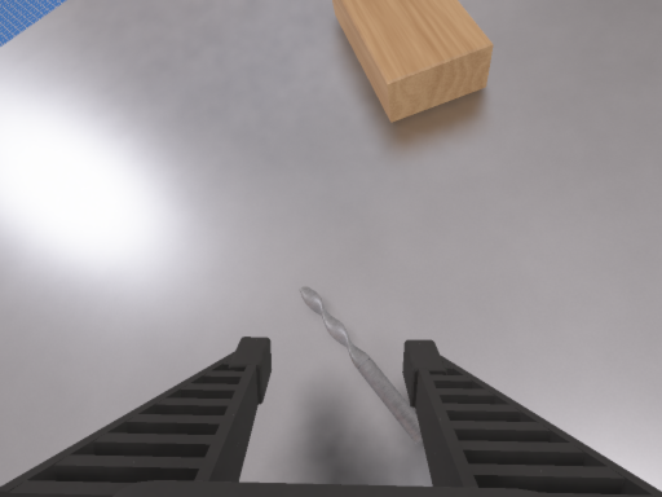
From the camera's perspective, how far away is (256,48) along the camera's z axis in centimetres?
27.3

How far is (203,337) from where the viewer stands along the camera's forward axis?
186 millimetres

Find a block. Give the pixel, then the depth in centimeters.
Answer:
(415,51), 20.3 centimeters

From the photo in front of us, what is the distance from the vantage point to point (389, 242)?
0.19 metres

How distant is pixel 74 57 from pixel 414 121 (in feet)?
0.88

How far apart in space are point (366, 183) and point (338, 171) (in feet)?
0.06

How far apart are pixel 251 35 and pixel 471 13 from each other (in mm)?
142

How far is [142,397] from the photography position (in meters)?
0.18

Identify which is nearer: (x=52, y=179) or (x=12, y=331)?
(x=12, y=331)

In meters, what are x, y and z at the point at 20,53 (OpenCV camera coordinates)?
(-0.249, -0.156, 0.330)

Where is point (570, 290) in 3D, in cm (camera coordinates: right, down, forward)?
(9.6, 1.7, 16.4)

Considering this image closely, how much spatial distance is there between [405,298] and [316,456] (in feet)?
0.23

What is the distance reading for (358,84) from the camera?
239 mm

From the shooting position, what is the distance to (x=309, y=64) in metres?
0.26

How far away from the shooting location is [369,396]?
16.1 centimetres

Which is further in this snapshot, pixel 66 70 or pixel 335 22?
pixel 66 70

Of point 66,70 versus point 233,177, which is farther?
point 66,70

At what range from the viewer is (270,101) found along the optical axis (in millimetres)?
247
